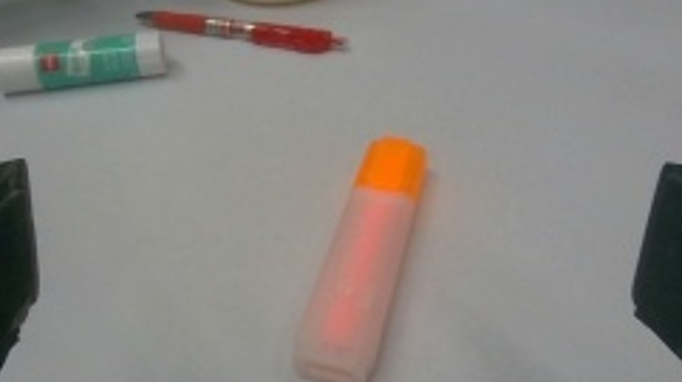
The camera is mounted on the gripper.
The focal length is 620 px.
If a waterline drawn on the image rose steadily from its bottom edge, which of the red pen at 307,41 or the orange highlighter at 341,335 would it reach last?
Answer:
the red pen
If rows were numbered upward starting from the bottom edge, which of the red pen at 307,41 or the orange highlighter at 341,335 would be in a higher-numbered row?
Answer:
the red pen
